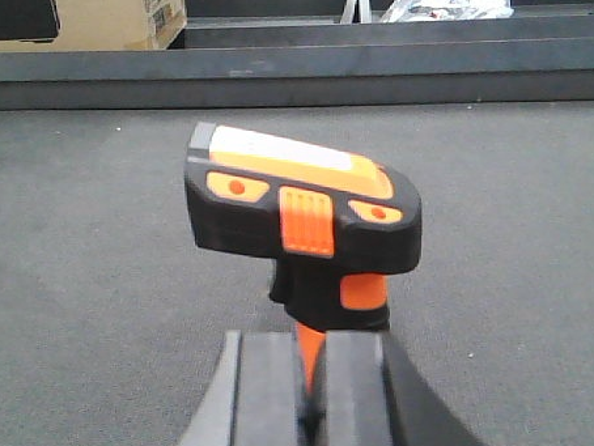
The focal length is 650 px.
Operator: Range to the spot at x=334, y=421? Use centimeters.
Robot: approximately 9.0 cm
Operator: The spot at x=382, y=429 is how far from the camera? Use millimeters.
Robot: approximately 89 mm
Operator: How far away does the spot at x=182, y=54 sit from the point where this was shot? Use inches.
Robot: approximately 32.7 in
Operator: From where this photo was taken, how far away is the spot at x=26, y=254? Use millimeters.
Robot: approximately 567 mm
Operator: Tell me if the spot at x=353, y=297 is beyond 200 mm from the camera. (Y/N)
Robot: Y
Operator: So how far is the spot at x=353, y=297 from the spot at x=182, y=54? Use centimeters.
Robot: approximately 61.7 cm
